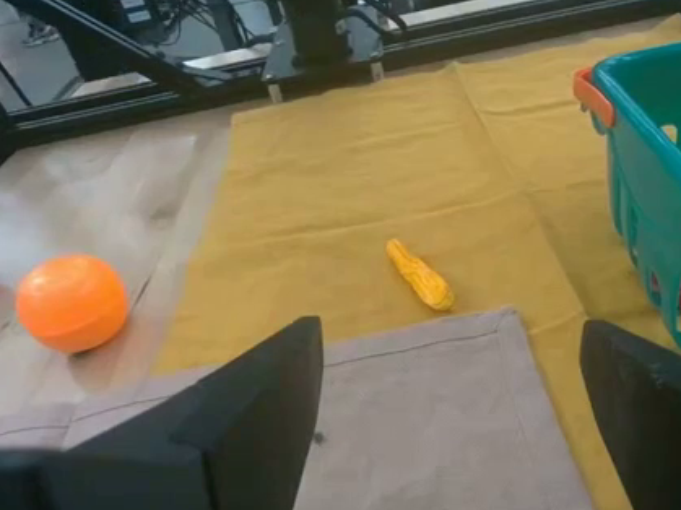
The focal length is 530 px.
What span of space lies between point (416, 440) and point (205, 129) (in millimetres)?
402

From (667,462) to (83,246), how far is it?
41.8cm

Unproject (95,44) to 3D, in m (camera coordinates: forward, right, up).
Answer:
(0.563, -0.243, 0.211)

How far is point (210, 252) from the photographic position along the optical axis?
36.5 centimetres

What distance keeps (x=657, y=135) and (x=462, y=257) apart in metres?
0.141

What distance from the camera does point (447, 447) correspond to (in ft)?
0.719

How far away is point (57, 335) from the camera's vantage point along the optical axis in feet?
0.987

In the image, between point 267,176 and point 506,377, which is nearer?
point 506,377

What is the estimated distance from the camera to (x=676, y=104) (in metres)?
0.257

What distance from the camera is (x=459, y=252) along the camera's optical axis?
11.84 inches

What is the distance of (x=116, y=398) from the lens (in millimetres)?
282

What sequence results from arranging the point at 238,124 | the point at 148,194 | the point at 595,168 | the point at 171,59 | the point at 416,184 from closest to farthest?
the point at 595,168
the point at 416,184
the point at 148,194
the point at 238,124
the point at 171,59

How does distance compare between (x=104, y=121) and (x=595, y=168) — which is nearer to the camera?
(x=595, y=168)

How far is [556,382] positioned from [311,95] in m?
0.402

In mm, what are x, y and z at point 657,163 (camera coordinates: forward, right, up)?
(167, 107, 31)

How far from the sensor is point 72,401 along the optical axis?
29.1 centimetres

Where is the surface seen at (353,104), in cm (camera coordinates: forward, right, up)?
(49.4, 1.4, 13.9)

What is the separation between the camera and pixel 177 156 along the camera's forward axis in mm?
498

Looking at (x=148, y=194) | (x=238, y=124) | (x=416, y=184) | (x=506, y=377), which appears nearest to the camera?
(x=506, y=377)

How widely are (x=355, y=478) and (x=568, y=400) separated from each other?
3.77 inches

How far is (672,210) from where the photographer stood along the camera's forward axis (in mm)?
168

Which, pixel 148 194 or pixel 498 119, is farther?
pixel 148 194

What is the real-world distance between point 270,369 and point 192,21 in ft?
6.650
